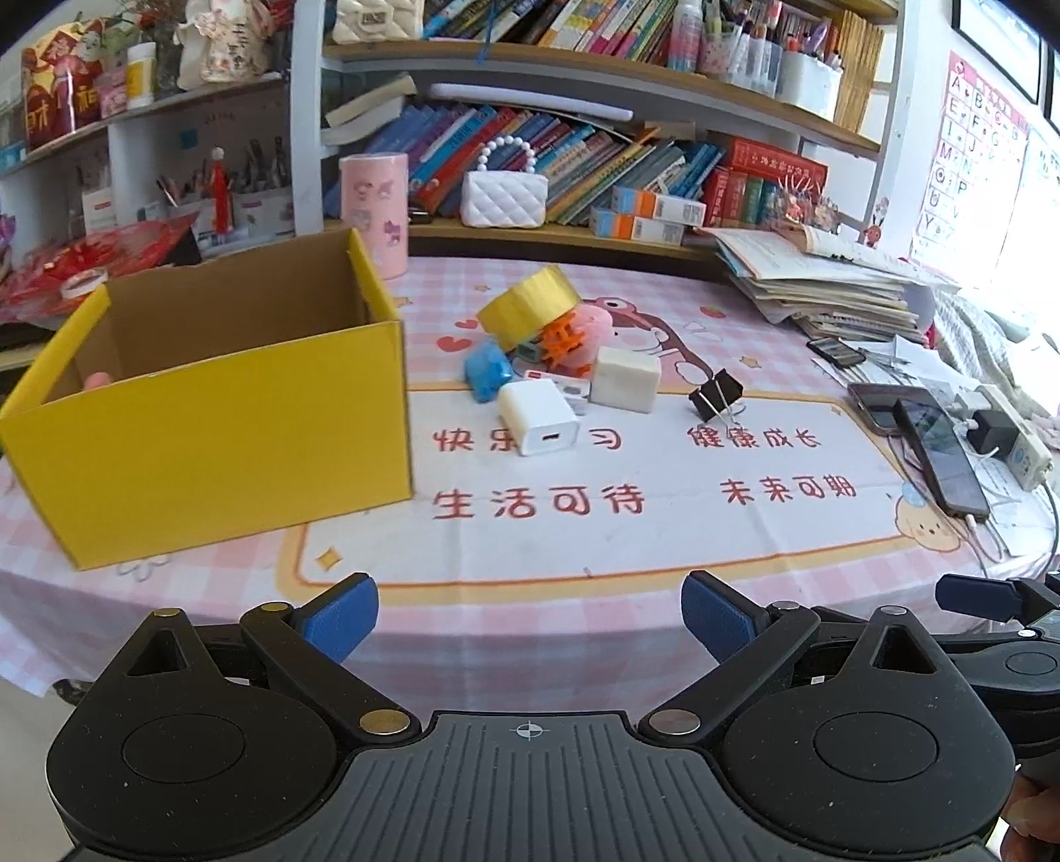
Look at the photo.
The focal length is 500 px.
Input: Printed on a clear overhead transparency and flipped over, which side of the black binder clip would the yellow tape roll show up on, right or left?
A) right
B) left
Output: A)
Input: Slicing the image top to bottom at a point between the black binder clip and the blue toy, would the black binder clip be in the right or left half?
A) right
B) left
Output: A)
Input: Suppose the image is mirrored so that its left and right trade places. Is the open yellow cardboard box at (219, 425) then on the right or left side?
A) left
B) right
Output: B)
